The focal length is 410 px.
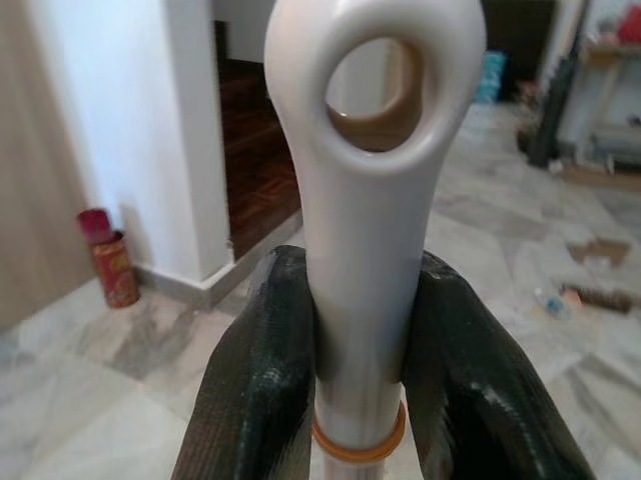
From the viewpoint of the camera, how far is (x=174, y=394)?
3.196 feet

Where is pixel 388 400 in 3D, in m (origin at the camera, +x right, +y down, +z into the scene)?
(0.014, 0.036, 0.089)

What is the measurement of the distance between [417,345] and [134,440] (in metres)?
1.006

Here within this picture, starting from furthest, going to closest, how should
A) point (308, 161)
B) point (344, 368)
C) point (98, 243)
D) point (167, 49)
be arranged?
point (98, 243), point (167, 49), point (344, 368), point (308, 161)

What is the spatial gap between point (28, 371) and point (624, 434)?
143.5cm

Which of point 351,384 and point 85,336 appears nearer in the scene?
point 351,384

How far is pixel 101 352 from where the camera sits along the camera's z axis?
42.24 inches

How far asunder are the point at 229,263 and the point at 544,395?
126.4 cm

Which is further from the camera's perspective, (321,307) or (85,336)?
(85,336)

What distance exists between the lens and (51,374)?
100.4cm

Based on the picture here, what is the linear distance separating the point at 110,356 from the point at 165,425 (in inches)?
10.92

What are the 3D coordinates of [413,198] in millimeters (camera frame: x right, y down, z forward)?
(14, -6, 61)

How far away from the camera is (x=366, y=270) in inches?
2.60

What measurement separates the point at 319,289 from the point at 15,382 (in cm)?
122.8

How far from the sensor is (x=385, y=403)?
0.089 metres

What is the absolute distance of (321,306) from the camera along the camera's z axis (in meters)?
0.074

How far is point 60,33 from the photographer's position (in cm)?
98.9

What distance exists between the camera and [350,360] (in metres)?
0.079

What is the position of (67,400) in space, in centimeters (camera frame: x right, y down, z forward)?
(-60.1, 38.3, 94.9)

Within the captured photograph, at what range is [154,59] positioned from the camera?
35.80 inches

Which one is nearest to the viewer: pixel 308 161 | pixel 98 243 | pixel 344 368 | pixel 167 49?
pixel 308 161

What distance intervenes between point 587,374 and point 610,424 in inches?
5.60

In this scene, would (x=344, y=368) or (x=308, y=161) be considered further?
(x=344, y=368)
